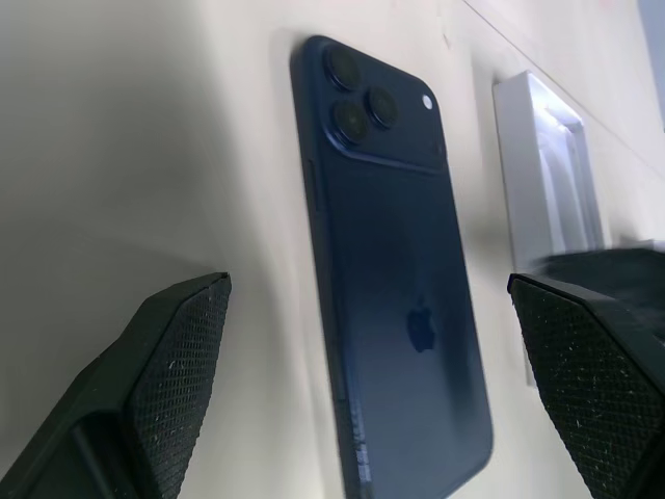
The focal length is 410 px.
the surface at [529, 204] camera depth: 235 mm
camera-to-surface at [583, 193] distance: 304 mm
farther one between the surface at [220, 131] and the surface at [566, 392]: The surface at [220, 131]
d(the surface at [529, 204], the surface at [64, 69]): 226 mm
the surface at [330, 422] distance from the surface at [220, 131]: 94 mm
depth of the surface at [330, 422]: 126 mm
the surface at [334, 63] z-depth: 136 mm
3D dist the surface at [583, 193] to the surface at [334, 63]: 252 mm
